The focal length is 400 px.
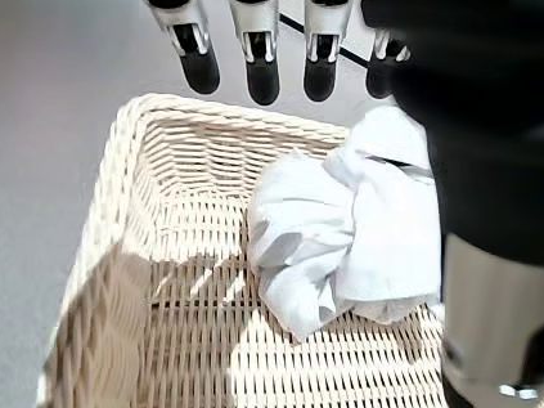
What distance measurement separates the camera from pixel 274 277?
0.259 metres

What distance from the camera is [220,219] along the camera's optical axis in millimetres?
304

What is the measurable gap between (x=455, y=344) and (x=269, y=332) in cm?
18.9

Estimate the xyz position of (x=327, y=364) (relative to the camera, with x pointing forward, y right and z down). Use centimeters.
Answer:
(25.2, 3.5, 10.1)

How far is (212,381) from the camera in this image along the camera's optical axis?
0.228 meters

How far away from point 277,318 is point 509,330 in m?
0.201

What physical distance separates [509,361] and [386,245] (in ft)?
0.601

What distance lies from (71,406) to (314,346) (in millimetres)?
156

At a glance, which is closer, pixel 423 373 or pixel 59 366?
pixel 59 366

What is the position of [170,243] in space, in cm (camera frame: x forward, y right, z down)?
(27.5, -7.0, 2.7)

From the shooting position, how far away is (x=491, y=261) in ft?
0.212

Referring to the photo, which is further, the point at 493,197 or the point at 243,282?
the point at 243,282

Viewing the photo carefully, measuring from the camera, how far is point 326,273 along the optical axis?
0.253 meters

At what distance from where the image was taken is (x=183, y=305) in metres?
0.249

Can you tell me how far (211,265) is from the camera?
0.274 metres

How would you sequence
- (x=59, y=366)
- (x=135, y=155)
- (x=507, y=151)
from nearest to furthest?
1. (x=507, y=151)
2. (x=59, y=366)
3. (x=135, y=155)

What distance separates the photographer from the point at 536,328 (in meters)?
0.067

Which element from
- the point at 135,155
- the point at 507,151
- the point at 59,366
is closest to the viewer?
the point at 507,151

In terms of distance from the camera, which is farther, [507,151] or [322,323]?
[322,323]

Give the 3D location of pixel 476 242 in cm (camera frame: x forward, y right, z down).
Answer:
(6.5, 3.3, 0.6)

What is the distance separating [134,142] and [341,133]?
0.493ft

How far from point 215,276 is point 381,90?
16.5 cm

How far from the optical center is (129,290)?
0.210 m
